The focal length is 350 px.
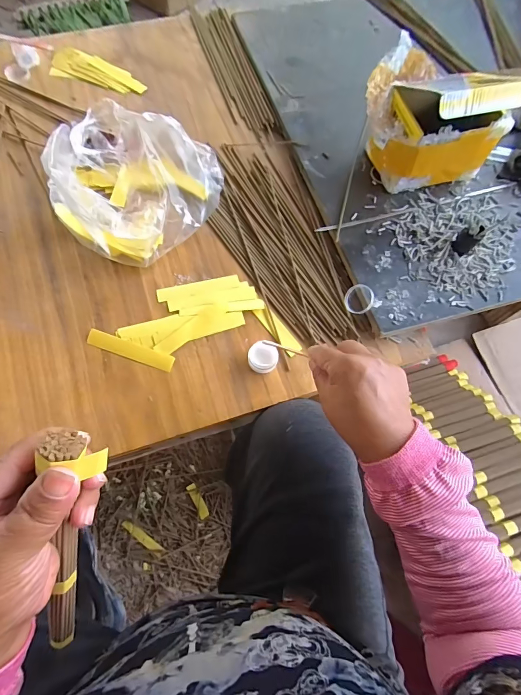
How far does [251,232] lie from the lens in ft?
1.701

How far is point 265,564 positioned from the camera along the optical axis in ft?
1.215

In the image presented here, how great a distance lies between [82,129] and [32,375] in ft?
1.135

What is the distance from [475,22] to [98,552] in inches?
51.15

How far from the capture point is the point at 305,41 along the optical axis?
68.9 cm

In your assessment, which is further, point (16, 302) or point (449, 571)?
point (16, 302)

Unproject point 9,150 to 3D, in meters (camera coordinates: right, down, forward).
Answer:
(-0.383, -0.299, 0.547)

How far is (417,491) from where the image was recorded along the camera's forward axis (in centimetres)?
25.8

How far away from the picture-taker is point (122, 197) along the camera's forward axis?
0.506 m

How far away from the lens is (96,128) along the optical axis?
1.716 feet

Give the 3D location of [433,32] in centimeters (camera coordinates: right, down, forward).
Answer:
(33.3, -60.8, 73.2)

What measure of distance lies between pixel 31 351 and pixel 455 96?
596 mm

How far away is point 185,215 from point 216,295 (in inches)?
4.83

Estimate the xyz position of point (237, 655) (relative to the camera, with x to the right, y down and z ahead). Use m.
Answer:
(-0.016, 0.209, 0.227)

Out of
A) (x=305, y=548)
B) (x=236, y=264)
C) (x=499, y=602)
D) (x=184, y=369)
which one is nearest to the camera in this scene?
(x=499, y=602)

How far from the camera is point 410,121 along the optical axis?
487mm

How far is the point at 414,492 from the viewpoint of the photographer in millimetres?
259

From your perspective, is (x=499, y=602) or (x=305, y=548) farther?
(x=305, y=548)

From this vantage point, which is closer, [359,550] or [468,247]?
[359,550]

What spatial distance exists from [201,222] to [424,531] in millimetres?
456

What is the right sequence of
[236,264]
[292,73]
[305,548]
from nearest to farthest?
[305,548], [236,264], [292,73]

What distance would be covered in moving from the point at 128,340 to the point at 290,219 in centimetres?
28.7

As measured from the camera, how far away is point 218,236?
51.8cm
